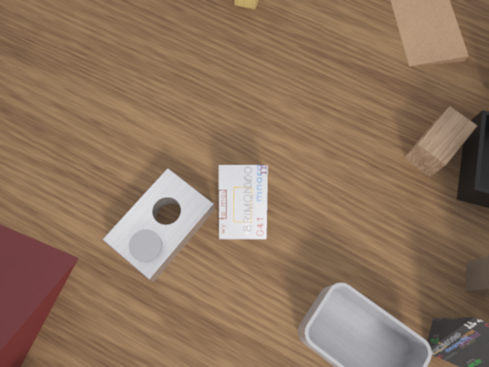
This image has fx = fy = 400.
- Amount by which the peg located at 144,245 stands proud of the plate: 0.7 cm
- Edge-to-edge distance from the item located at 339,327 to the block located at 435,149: 13.6 cm
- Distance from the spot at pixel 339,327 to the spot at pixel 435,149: 17.2 cm
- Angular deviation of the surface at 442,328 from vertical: 0°
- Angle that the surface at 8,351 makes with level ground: 90°
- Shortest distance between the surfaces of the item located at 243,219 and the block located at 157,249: 0.5 cm
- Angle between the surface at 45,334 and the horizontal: 0°
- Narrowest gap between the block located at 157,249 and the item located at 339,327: 11.5 cm
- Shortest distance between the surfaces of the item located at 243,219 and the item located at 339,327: 6.3 cm
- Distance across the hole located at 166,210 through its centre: 2.4 cm
